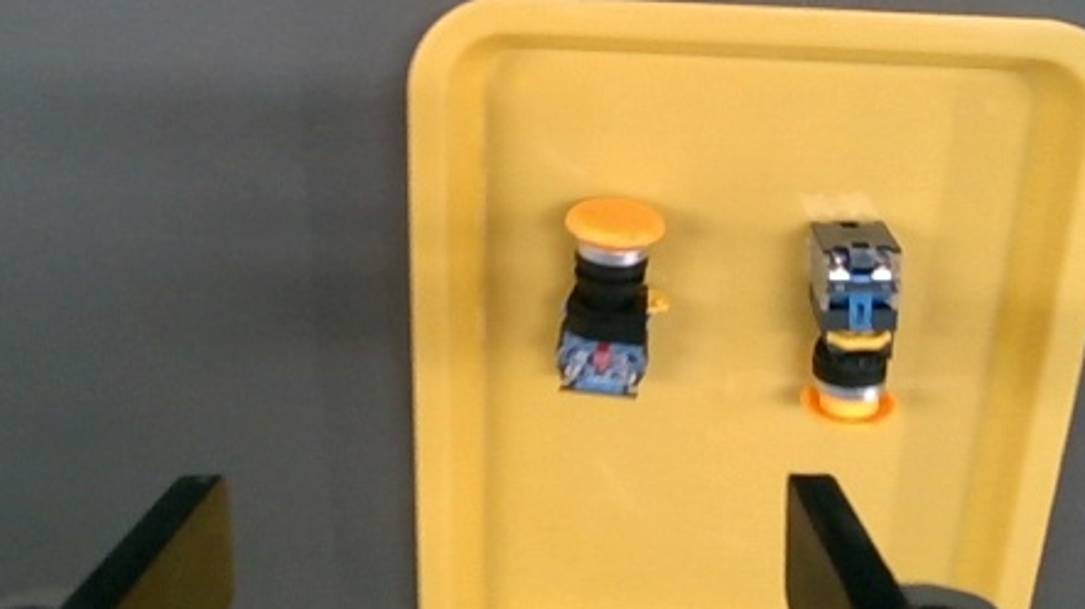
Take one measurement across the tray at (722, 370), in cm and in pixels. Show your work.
Physical span ~ 26.8 cm
Edge pixels: (413, 356), (1077, 387)
Span in the image = sqrt((1077 - 413)**2 + (387 - 356)**2) = 665 px
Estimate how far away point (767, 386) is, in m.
0.42
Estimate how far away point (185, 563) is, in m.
0.13
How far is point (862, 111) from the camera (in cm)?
38.0
